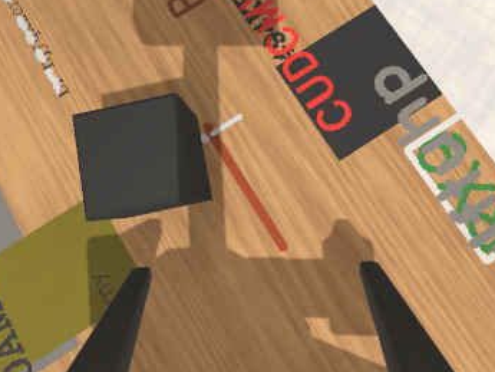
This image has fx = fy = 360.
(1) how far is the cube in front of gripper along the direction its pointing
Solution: 1.8 cm
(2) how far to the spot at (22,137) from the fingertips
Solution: 12.6 cm
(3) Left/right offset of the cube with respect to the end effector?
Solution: 4.0 cm to the left
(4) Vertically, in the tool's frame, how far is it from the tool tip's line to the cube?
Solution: 3.6 cm up
